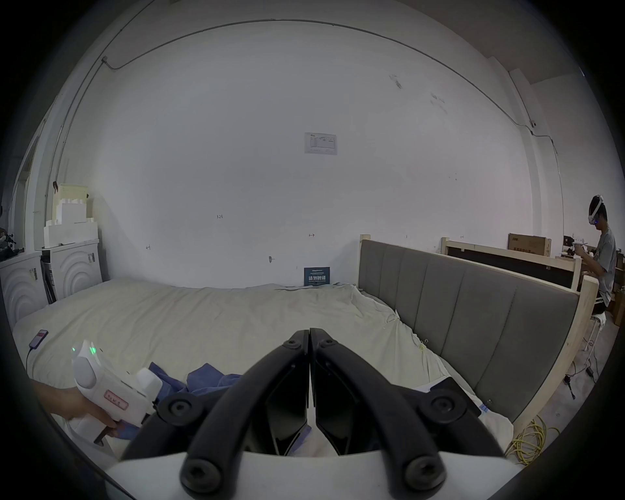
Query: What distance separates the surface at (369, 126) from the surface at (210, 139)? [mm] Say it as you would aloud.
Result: One thousand one hundred seventy millimetres
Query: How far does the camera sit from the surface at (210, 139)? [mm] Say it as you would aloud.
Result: One thousand nineteen millimetres
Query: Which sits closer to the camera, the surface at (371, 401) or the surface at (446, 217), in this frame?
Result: The surface at (371, 401)
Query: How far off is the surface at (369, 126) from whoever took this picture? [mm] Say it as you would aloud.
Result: One thousand one hundred sixty-five millimetres
